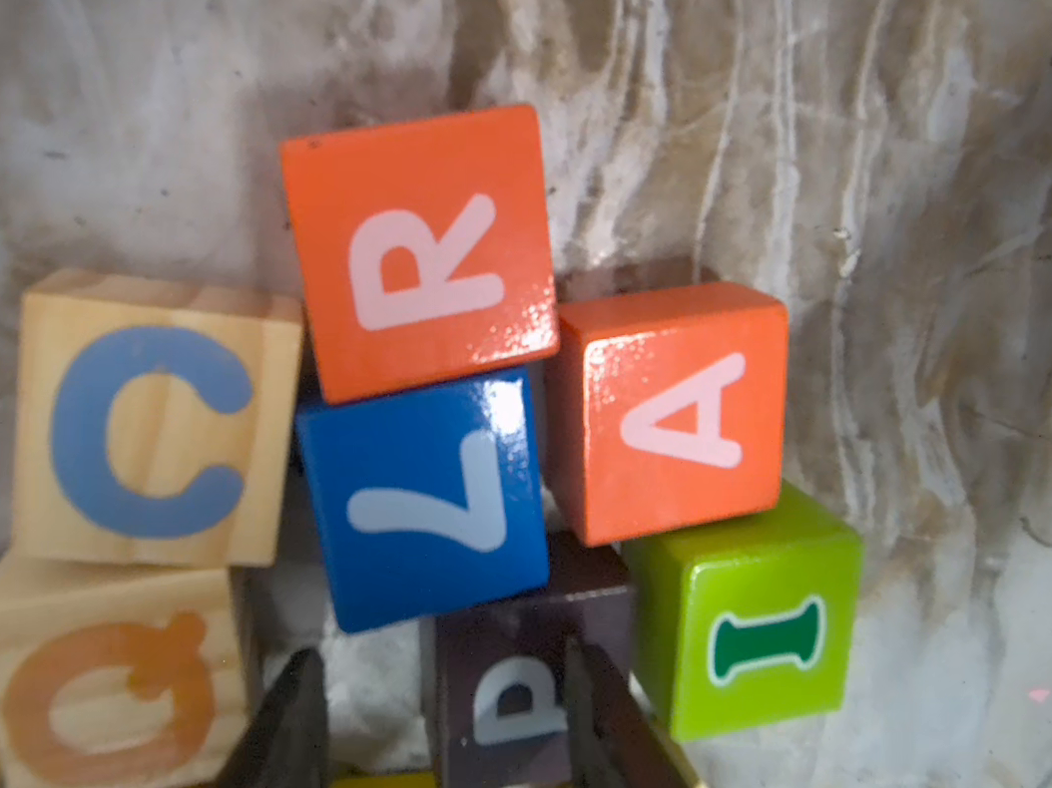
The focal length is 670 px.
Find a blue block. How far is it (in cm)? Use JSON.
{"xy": [422, 462], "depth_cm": 8.4}
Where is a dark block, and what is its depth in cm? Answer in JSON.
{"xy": [496, 644], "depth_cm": 9.3}
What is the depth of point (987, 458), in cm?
12.4
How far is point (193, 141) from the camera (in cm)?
8.5
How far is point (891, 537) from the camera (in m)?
0.124
